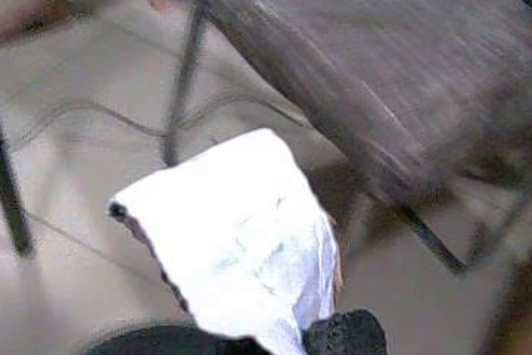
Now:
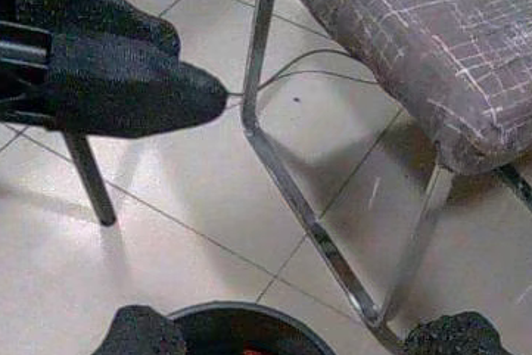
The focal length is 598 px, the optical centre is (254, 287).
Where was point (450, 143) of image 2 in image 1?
[377, 174]
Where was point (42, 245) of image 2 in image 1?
out of view
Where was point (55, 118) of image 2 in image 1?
moved
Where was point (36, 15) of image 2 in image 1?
moved
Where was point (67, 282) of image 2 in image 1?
out of view
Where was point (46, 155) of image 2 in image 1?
out of view
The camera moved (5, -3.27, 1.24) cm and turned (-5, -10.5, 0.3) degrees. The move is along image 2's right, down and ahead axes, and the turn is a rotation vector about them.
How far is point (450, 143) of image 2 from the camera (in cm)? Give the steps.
In image 1: (377, 174)
Lens distortion: small
With the camera's turn undone = (377, 174) rotated by (5, 10.5, -0.3) degrees = (500, 109)
Shift in x = 500 - 450 = 50 px
Pixels from centre = 500 - 254 = 246 px
Depth = (focal length * move right - pixels from centre * move ahead) / shift = (598 * 5 - 246 * 1.24) / 50 = (2990 - 305.04) / 50 = 2684.96 / 50 = 53.7 cm
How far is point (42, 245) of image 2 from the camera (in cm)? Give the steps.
In image 1: out of view, so can't triangulate
Depth ≈ 95.1 cm
